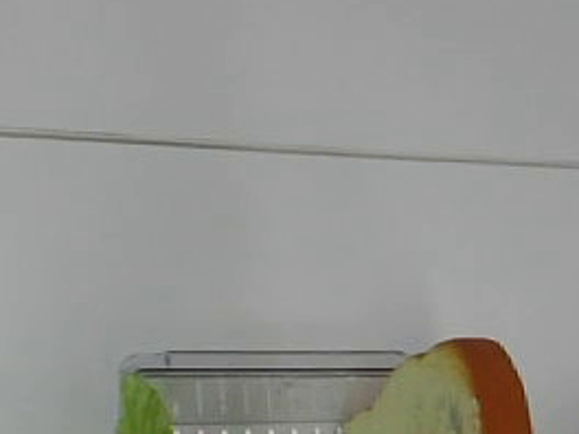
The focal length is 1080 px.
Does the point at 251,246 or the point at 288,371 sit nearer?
the point at 288,371

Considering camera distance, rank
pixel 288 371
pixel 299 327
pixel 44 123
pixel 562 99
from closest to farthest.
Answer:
pixel 288 371 → pixel 299 327 → pixel 44 123 → pixel 562 99

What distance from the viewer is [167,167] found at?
575mm

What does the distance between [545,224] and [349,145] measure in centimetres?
11.6

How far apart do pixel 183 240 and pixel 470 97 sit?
20.0cm

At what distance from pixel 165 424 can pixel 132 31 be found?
0.24m

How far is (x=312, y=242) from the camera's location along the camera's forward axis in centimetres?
56.7

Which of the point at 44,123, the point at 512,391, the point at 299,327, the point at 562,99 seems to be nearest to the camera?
the point at 512,391

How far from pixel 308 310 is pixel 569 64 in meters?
0.25

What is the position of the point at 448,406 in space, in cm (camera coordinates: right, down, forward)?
(5.9, 7.0, 39.6)

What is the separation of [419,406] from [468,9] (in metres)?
0.33

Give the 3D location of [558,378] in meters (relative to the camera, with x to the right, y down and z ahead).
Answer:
(0.137, 0.082, 0.550)

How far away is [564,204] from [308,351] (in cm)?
20.1

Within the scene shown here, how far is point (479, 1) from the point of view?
68.5 cm

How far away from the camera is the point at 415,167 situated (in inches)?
23.82

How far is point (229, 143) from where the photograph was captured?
0.59 meters

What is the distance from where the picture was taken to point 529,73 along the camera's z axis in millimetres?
659

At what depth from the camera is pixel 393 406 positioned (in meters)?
0.45

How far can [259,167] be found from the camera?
58.6cm

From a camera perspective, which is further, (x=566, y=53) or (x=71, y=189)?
(x=566, y=53)

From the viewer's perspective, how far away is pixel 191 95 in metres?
0.60

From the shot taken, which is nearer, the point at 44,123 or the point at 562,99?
the point at 44,123

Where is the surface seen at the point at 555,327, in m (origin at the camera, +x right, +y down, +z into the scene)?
(0.139, 0.058, 0.566)
